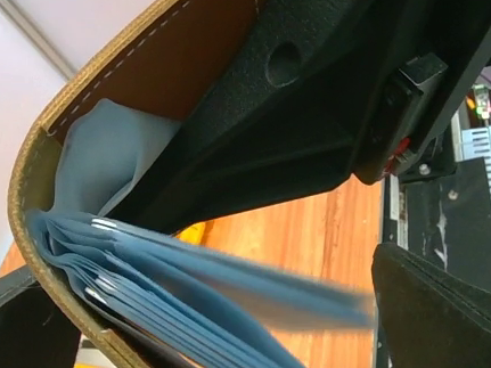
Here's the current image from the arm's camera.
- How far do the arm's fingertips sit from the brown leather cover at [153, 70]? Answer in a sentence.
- The separation between the fingertips and the brown leather cover at [153, 70] measures 65 millimeters.
